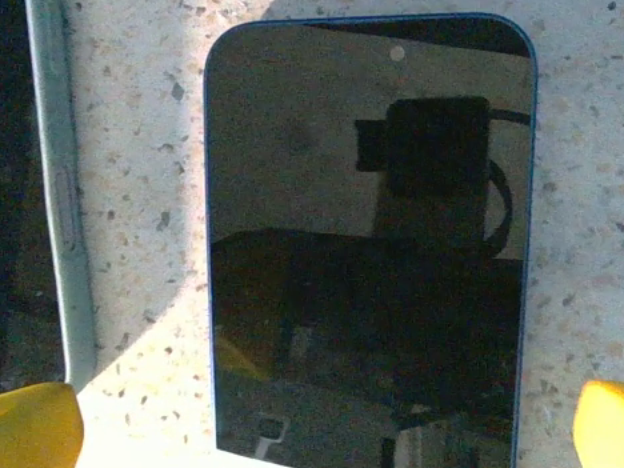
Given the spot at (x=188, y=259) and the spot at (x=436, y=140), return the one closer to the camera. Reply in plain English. Pretty sure it's the spot at (x=436, y=140).
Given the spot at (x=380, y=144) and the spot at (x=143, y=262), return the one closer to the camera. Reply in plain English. Pretty sure it's the spot at (x=380, y=144).
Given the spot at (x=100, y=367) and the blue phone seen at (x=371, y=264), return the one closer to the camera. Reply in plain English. Pretty sure it's the blue phone seen at (x=371, y=264).
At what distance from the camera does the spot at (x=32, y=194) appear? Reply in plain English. About 129 mm.
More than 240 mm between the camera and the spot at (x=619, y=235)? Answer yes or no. no
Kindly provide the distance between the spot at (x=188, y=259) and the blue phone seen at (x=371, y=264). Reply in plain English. 47 mm
